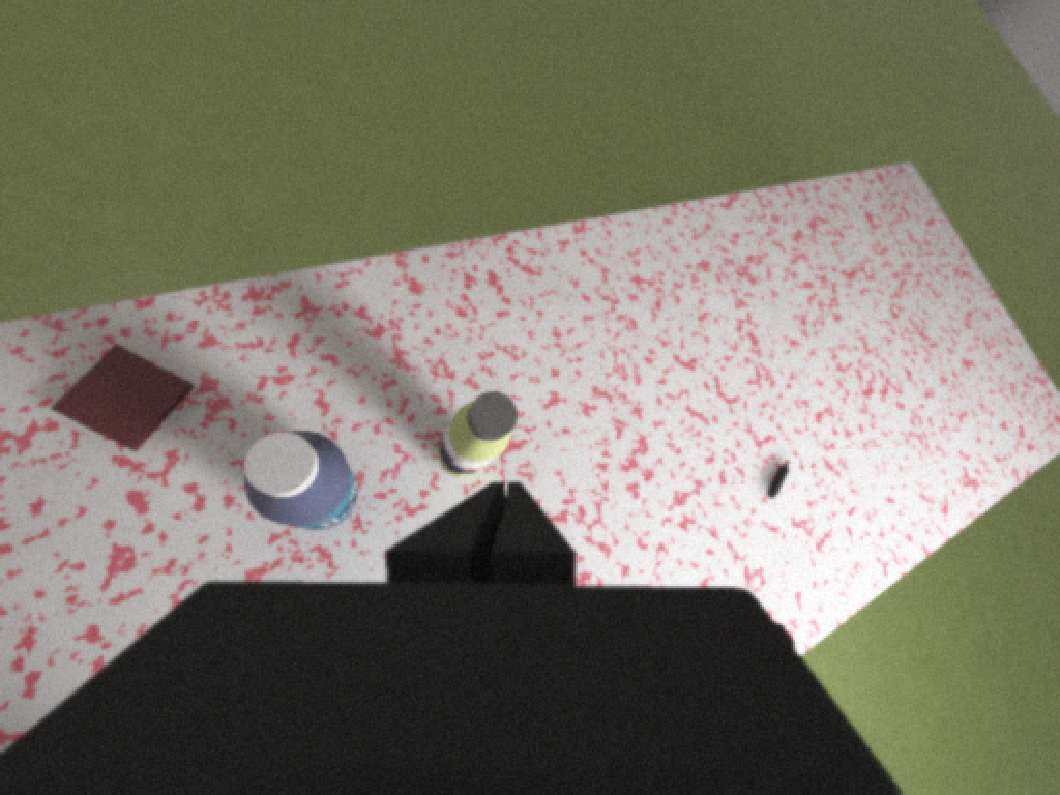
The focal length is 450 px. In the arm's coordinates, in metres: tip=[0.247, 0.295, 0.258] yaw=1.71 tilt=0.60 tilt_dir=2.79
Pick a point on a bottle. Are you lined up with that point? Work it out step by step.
Bottle: pixel (487, 425)
Spot straight below the gripper: (434, 526)
Offset right in the picture ≈ 0.015 m
Offset up in the picture ≈ 0.055 m
Picture right, in the arm's axes = (cos(yaw), sin(yaw)) = (cos(1.71), sin(1.71)) = (-0.139, 0.990)
Picture up, in the arm's axes = (-sin(yaw), cos(yaw)) = (-0.990, -0.139)
Move = offset right × picture right + offset up × picture up = 0.015 × (-0.139, 0.990) + 0.055 × (-0.990, -0.139) = (-0.057, 0.007) m
New position = tip + move = (0.247, 0.295) + (-0.057, 0.007) = (0.190, 0.302) m
Distance to move = √((-0.057)² + 0.007²) = 0.057 m
Lined up (within 0.02 m)? 0.057 ≥ 0.02, so no
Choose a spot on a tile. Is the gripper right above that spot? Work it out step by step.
Tile: pixel (123, 398)
Spot straight below the gripper: (434, 526)
Offset right in the picture ≈ -0.233 m
Offset up in the picture ≈ 0.086 m
Picture right, in the arm's axes = (cos(yaw), sin(yaw)) = (cos(1.71), sin(1.71)) = (-0.139, 0.990)
Picture up, in the arm's axes = (-sin(yaw), cos(yaw)) = (-0.990, -0.139)
Move = offset right × picture right + offset up × picture up = -0.233 × (-0.139, 0.990) + 0.086 × (-0.990, -0.139) = (-0.053, -0.243) m
New position = tip + move = (0.247, 0.295) + (-0.053, -0.243) = (0.194, 0.052) m
Distance to move = √((-0.053)² + (-0.243)²) = 0.249 m
Lined up (within 0.02 m)? 0.249 ≥ 0.02, so no
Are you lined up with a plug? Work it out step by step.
Plug: pixel (779, 479)
Spot straight below the gripper: (434, 526)
Offset right in the picture ≈ 0.360 m
Offset up in the picture ≈ 0.057 m
Picture right, in the arm's axes = (cos(yaw), sin(yaw)) = (cos(1.71), sin(1.71)) = (-0.139, 0.990)
Picture up, in the arm's axes = (-sin(yaw), cos(yaw)) = (-0.990, -0.139)
Move = offset right × picture right + offset up × picture up = 0.360 × (-0.139, 0.990) + 0.057 × (-0.990, -0.139) = (-0.106, 0.348) m
New position = tip + move = (0.247, 0.295) + (-0.106, 0.348) = (0.141, 0.643) m
Distance to move = √((-0.106)² + 0.348²) = 0.364 m
Lined up (within 0.02 m)? 0.364 ≥ 0.02, so no
